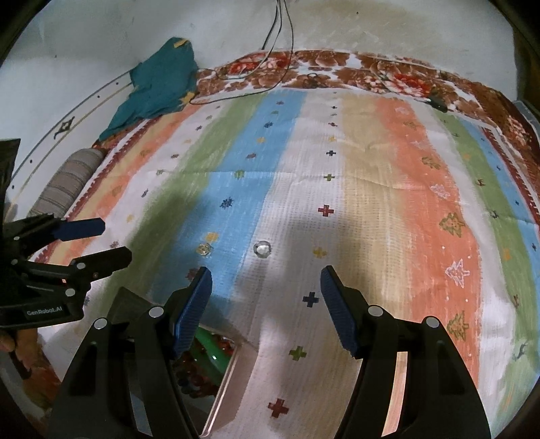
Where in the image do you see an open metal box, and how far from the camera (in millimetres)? column 232, row 368, 118 millimeters
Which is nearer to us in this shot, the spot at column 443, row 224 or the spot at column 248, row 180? The spot at column 443, row 224, I think.
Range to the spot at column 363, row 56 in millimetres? Depth: 556 millimeters.
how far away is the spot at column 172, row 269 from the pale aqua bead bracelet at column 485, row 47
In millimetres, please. This image doesn't seem to have a pale aqua bead bracelet in it.
